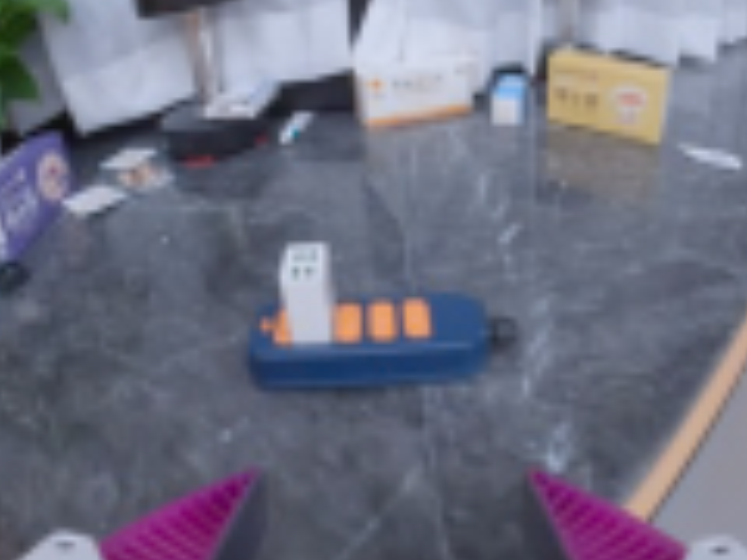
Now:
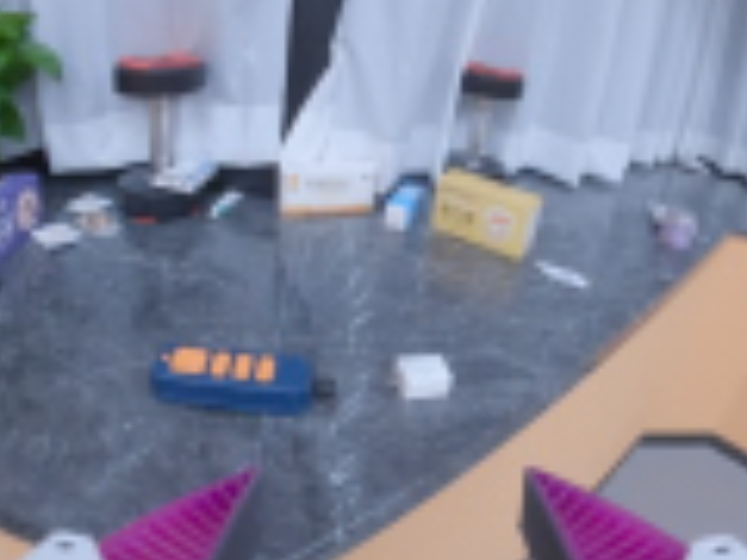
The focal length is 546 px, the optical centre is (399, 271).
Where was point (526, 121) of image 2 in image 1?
[613, 0]
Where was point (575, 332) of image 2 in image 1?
out of view
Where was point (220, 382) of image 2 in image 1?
[355, 349]
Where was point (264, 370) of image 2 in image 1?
[415, 320]
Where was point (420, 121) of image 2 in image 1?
[505, 6]
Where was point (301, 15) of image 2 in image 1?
out of view
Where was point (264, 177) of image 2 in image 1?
[339, 86]
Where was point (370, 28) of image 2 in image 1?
out of view
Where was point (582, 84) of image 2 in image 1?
out of view
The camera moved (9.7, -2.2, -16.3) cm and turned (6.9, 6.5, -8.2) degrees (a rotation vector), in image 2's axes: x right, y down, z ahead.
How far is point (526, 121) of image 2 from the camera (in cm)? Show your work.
Same point in image 1: (613, 0)
Lens distortion: too large to triangulate
Depth ≈ 124.1 cm
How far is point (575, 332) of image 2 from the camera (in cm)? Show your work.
Same point in image 1: out of view, so can't triangulate
Depth ≈ 73.7 cm
